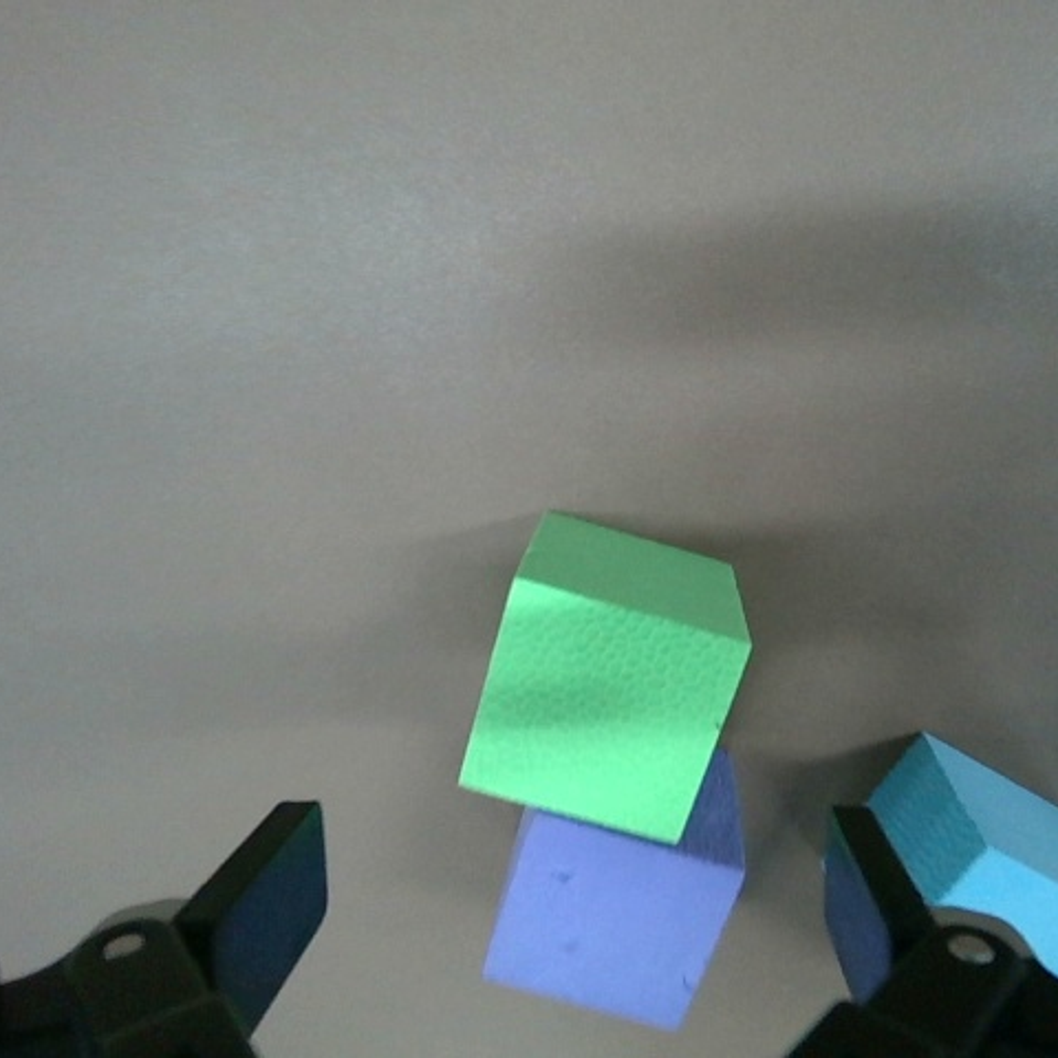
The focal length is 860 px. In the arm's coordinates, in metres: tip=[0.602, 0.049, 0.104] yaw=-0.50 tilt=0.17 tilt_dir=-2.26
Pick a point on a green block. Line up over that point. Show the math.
Green block: pixel (613, 675)
Spot straight below the gripper: (593, 733)
Offset right in the image ≈ 0.006 m
Offset up in the image ≈ 0.016 m
Image right, in the arm's axes = (cos(yaw), sin(yaw)) = (cos(-0.50), sin(-0.50)) = (0.878, -0.479)
Image up, in the arm's axes = (-sin(yaw), cos(yaw)) = (0.479, 0.878)
Move = offset right * image right + offset up * image up = 0.006 * (0.878, -0.479) + 0.016 * (0.479, 0.878) = (0.013, 0.011) m
New position = tip + move = (0.602, 0.049) + (0.013, 0.011) = (0.615, 0.060) m
Length of the move = sqrt(0.013^2 + 0.011^2) = 0.017 m
Already lined up (within 0.02 m)? 0.017 < 0.02, so yes
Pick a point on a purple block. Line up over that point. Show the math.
Purple block: pixel (622, 913)
Spot straight below the gripper: (593, 733)
Offset right in the image ≈ 0.006 m
Offset up in the image ≈ -0.057 m
Image right, in the arm's axes = (cos(yaw), sin(yaw)) = (cos(-0.50), sin(-0.50)) = (0.878, -0.479)
Image up, in the arm's axes = (-sin(yaw), cos(yaw)) = (0.479, 0.878)
Move = offset right * image right + offset up * image up = 0.006 * (0.878, -0.479) + (-0.057) * (0.479, 0.878) = (-0.022, -0.053) m
New position = tip + move = (0.602, 0.049) + (-0.022, -0.053) = (0.580, -0.004) m
Length of the move = sqrt((-0.022)^2 + (-0.053)^2) = 0.057 m
Already lined up (within 0.02 m)? 0.057 >= 0.02, so no
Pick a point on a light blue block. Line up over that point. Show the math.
Light blue block: pixel (999, 847)
Spot straight below the gripper: (593, 733)
Offset right in the image ≈ 0.107 m
Offset up in the image ≈ -0.038 m
Image right, in the arm's axes = (cos(yaw), sin(yaw)) = (cos(-0.50), sin(-0.50)) = (0.878, -0.479)
Image up, in the arm's axes = (-sin(yaw), cos(yaw)) = (0.479, 0.878)
Move = offset right * image right + offset up * image up = 0.107 * (0.878, -0.479) + (-0.038) * (0.479, 0.878) = (0.076, -0.085) m
New position = tip + move = (0.602, 0.049) + (0.076, -0.085) = (0.678, -0.036) m
Length of the move = sqrt(0.076^2 + (-0.085)^2) = 0.114 m
Already lined up (within 0.02 m)? 0.114 >= 0.02, so no
